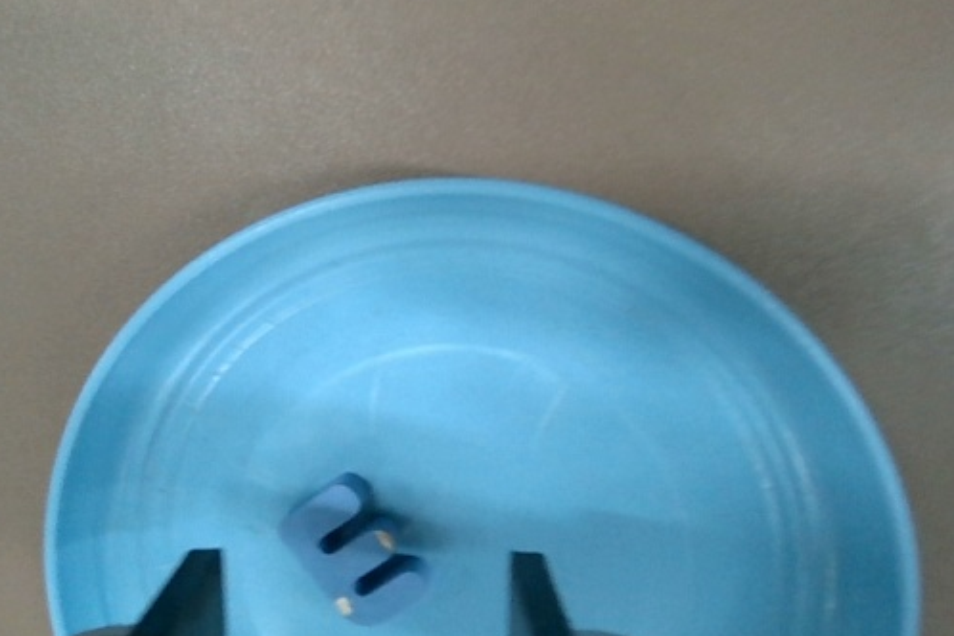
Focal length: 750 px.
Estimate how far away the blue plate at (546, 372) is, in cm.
16.4
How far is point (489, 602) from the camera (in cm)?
18.9
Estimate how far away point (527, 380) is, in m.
0.176
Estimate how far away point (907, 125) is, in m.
0.162
